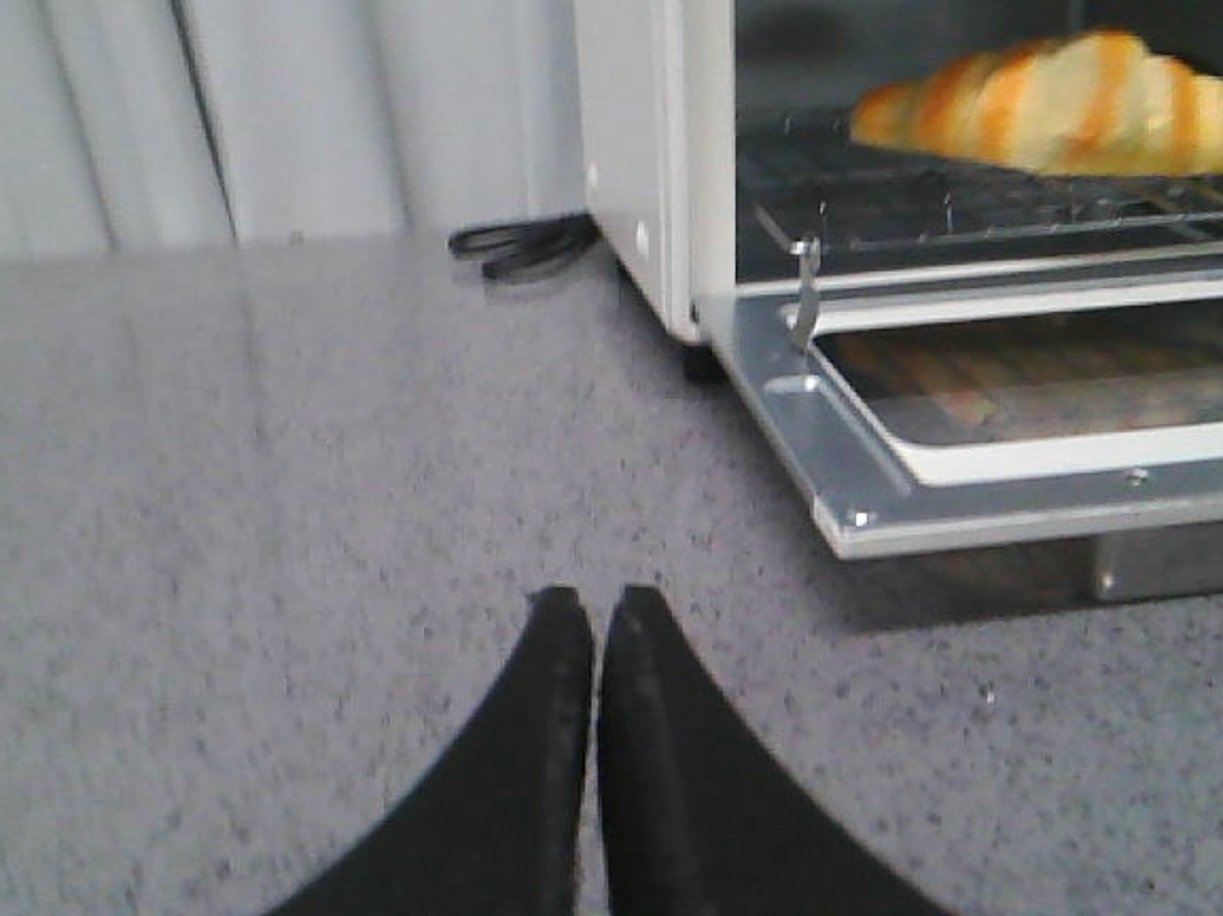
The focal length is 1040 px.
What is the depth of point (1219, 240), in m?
0.420
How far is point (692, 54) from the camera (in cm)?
34.8
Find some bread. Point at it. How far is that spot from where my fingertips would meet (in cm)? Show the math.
Where the fingertips would meet: pixel (595, 662), depth ≈ 11.6 cm
Bread: pixel (1075, 104), depth ≈ 37.0 cm
Forward = object depth - fingertip depth = 37.0 - 11.6 = 25.4 cm
Right of the fingertips ≈ 16.8 cm
Down from the fingertips ≈ -12.4 cm
Straight-line distance = sqrt(forward^2 + right^2 + down^2) = sqrt(25.4^2 + 16.8^2 + (-12.4)^2) = 32.9 cm
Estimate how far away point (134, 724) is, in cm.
24.4
